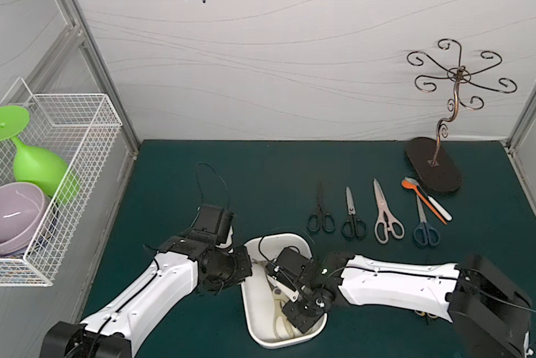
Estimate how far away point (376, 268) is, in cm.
59.8
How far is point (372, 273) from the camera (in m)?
0.593
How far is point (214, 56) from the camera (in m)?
1.043
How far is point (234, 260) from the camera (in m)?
0.785
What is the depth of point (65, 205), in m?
0.641
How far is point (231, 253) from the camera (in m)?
0.804
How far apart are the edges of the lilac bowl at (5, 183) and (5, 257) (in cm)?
12.2
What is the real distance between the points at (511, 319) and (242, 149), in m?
0.913
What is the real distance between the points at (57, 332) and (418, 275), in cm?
44.3
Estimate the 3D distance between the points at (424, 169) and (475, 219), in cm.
19.7
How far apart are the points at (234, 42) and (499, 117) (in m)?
0.798
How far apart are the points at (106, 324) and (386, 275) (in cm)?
36.5
